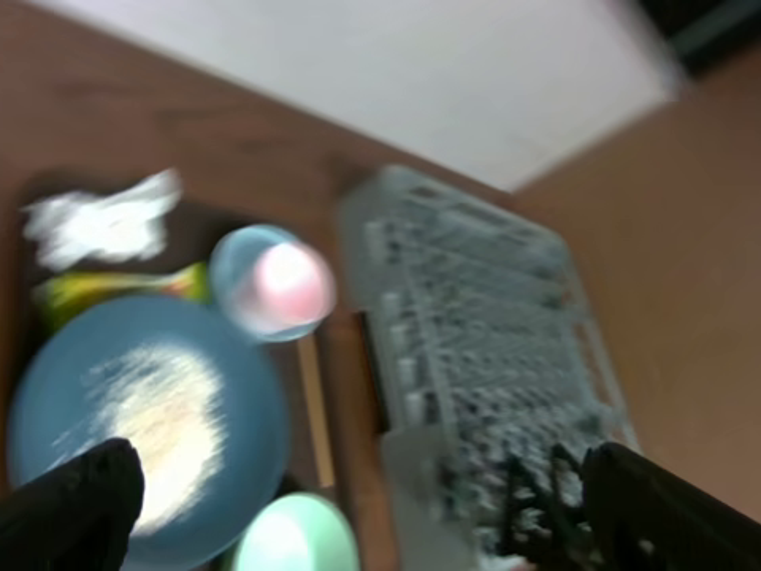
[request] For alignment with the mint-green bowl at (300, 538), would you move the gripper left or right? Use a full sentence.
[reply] For alignment with the mint-green bowl at (300, 538), the direction of travel is left.
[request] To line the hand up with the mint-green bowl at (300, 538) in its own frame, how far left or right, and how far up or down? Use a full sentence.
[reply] To center the mint-green bowl at (300, 538) on the tool axis, the gripper moves 5.5 centimeters to the left and 33.1 centimeters down.
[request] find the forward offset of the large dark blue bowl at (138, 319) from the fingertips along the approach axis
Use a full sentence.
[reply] The forward offset of the large dark blue bowl at (138, 319) from the gripper's fingertips along the approach axis is 29.1 centimeters.
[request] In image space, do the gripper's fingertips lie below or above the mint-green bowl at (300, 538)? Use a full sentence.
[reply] The gripper's fingertips appear above the mint-green bowl at (300, 538) in the 2D image.
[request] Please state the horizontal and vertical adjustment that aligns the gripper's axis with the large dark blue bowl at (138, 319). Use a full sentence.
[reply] To line the gripper up with the large dark blue bowl at (138, 319) in its own frame, it should move 18.1 centimeters to the left and 13.6 centimeters down.
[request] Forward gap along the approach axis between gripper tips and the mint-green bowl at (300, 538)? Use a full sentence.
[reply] Moving straight along its axis, the tool tip reaches the level of the mint-green bowl at (300, 538) after 24.1 centimeters.
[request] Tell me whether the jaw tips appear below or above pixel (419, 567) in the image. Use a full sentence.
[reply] The jaw tips appear above pixel (419, 567) in the image.
